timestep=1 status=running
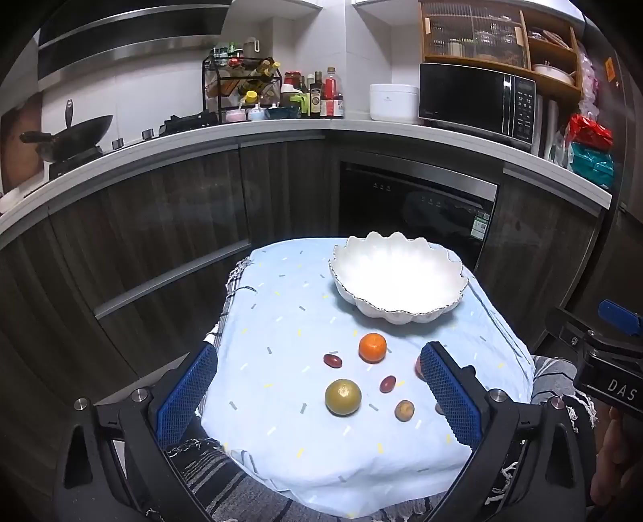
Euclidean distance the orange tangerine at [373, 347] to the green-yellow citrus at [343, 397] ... 4.0 inches.
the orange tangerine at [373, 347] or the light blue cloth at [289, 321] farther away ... The light blue cloth.
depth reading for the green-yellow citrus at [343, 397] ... 10.8 inches.
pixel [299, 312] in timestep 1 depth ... 18.0 inches.
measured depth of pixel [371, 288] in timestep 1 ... 20.0 inches.
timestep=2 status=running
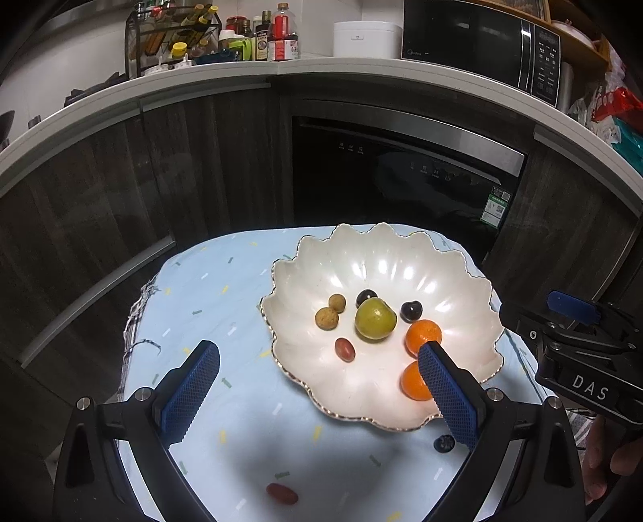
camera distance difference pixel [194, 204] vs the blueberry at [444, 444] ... 14.4 inches.
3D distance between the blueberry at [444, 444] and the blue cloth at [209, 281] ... 14.9 inches.
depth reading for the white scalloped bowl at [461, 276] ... 11.9 inches.
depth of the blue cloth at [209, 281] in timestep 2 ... 14.0 inches.
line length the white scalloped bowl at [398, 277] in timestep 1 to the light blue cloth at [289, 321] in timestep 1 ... 10.5 inches.
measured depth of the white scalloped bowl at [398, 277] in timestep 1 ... 21.3 inches.
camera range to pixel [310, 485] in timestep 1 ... 8.2 inches.
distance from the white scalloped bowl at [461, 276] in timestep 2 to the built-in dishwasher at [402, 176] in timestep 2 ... 12.0 inches.
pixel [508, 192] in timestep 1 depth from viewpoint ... 19.2 inches.
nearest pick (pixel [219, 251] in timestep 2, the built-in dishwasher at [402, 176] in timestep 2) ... Pixel [219, 251] in timestep 2.
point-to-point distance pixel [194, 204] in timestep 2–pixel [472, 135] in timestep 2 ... 25.3 inches.
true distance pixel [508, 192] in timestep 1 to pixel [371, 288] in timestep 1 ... 18.5 inches.
